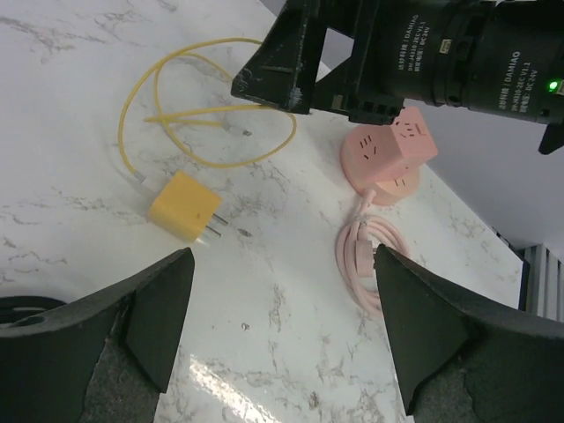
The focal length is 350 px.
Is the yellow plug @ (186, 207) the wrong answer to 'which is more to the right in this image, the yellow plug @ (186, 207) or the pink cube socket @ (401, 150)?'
yes
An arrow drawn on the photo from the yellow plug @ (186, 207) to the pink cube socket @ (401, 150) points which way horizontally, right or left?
right
